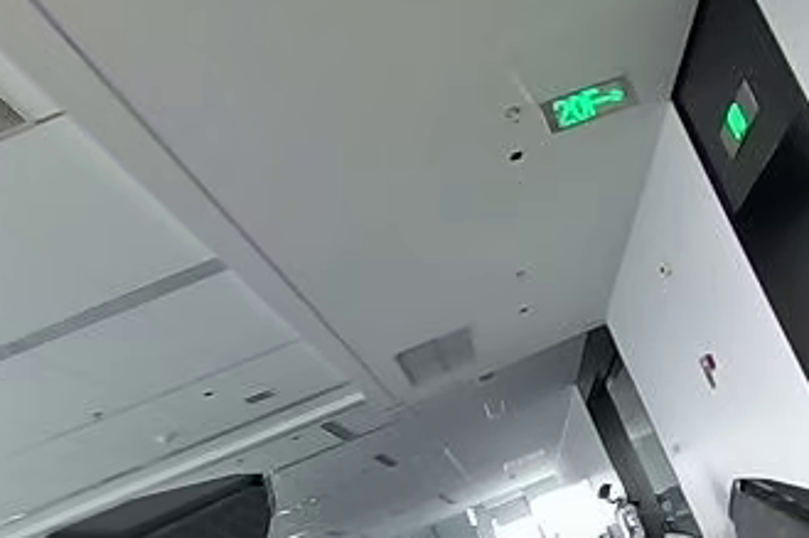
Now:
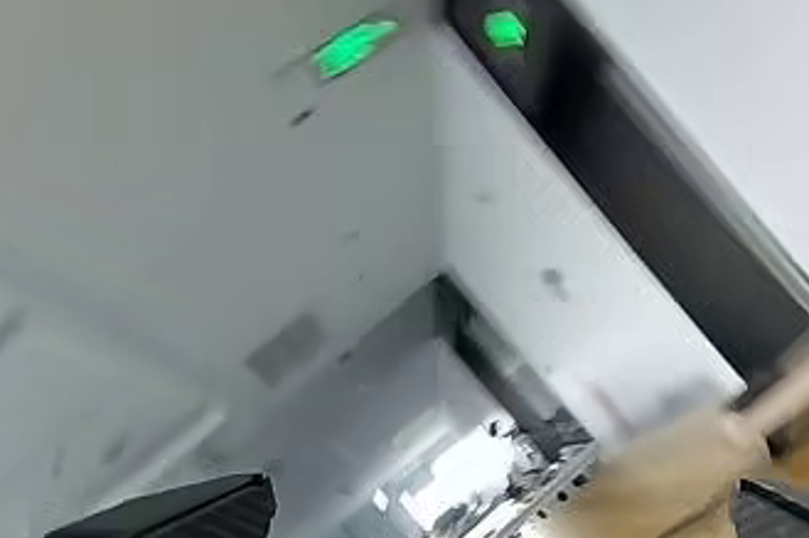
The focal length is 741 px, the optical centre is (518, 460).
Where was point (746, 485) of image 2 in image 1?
on the gripper
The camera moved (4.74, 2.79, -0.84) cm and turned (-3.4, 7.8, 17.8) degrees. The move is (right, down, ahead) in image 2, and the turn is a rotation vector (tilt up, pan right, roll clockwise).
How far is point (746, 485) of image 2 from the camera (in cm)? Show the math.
Same point in image 1: it moves with the camera, so can't triangulate
Depth by eye ~ 9.7 cm
